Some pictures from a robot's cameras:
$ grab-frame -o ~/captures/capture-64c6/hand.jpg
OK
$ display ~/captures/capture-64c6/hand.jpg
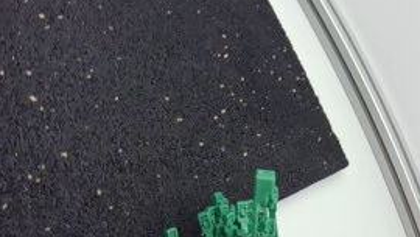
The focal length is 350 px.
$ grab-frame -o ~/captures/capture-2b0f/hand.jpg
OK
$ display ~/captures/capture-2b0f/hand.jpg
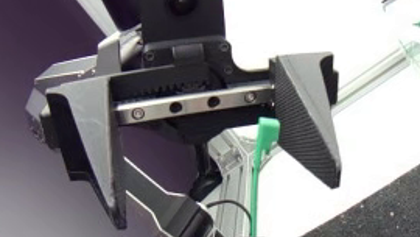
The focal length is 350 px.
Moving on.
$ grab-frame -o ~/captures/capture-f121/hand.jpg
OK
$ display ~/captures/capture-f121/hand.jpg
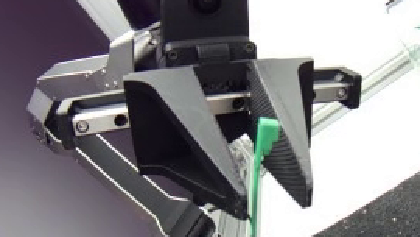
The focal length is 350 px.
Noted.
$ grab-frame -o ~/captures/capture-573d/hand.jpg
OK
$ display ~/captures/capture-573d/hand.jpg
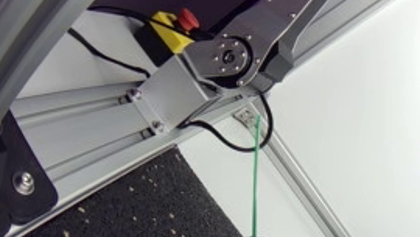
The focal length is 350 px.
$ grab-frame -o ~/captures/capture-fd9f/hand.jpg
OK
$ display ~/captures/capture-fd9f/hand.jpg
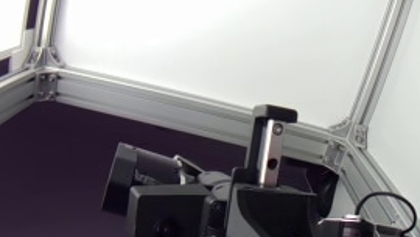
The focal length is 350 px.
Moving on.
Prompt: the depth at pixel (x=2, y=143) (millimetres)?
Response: 2204mm

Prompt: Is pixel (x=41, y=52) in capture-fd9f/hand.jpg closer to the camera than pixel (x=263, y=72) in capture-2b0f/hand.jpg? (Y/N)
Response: N

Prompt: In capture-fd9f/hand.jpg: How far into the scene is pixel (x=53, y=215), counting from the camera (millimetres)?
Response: 1774mm

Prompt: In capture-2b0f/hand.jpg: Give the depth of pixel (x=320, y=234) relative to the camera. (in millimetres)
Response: 475mm

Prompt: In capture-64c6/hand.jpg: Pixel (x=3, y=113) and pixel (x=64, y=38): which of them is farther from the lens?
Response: Pixel (x=64, y=38)

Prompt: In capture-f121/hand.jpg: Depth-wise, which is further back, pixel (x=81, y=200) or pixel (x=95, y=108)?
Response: Pixel (x=81, y=200)

